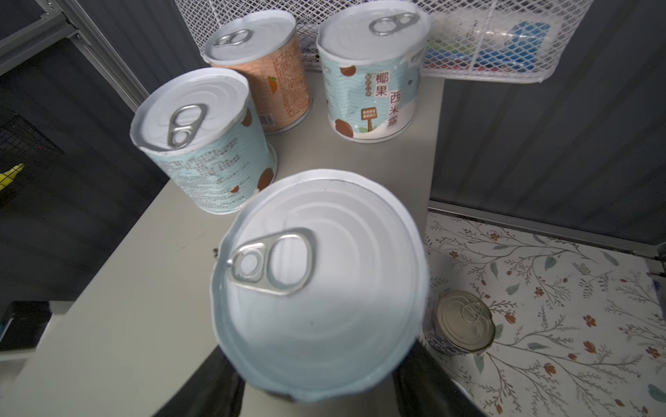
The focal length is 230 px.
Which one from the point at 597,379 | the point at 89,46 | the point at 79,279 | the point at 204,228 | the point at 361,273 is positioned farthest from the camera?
the point at 79,279

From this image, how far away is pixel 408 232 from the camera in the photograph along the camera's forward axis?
79 millimetres

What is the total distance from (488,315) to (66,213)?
2.894 ft

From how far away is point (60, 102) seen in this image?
1.686ft

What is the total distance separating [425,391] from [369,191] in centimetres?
6.0

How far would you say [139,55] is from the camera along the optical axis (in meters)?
0.539

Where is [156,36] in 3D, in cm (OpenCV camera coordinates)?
(-33.8, -32.1, 47.9)

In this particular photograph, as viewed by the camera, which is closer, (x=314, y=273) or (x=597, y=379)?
(x=314, y=273)

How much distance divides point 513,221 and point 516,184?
9.0 centimetres

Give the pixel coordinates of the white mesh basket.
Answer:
(504, 54)

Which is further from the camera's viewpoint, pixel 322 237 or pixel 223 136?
pixel 223 136

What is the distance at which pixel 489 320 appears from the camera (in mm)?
321

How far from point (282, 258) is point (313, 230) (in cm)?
1.4

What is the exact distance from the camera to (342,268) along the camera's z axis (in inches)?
3.01

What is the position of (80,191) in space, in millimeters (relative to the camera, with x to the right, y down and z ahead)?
(-592, -26, 575)

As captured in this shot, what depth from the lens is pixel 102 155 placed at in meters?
0.601

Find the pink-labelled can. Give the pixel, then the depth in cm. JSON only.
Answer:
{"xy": [320, 288], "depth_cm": 7.4}

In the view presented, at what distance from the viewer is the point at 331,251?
0.080 m

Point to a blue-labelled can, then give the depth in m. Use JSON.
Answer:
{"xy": [202, 144], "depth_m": 0.126}

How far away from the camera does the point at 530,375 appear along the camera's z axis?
1.198 ft
